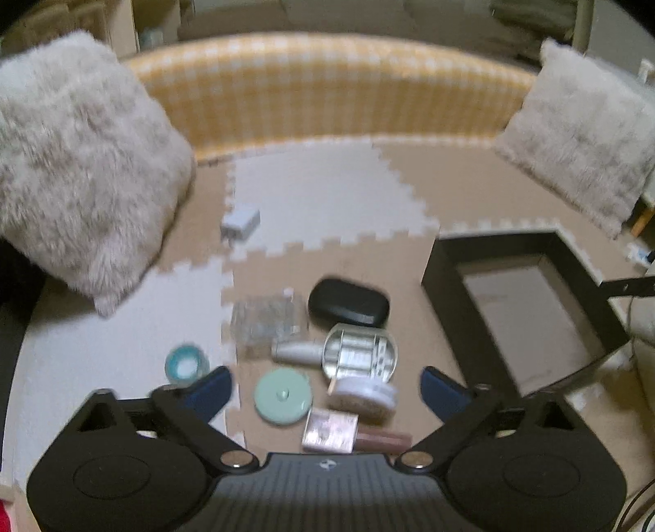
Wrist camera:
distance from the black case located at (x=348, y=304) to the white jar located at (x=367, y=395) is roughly 101 millimeters
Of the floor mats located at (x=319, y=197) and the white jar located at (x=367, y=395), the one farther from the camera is the floor mats.
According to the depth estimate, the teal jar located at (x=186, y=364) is 270 millimeters from the camera.
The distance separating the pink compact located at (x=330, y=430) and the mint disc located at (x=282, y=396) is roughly 51 millimeters.
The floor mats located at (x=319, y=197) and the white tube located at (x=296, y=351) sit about 269 millimeters from each other.
